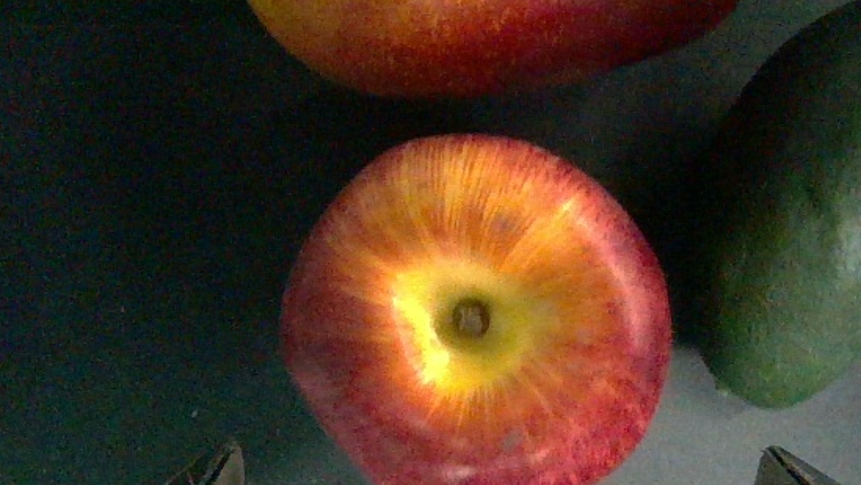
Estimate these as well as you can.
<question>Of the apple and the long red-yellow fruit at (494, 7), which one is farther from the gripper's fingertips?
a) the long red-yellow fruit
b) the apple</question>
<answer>a</answer>
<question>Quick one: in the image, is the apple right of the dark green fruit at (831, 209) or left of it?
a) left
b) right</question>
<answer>a</answer>
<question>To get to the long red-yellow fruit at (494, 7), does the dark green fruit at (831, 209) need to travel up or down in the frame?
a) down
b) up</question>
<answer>b</answer>
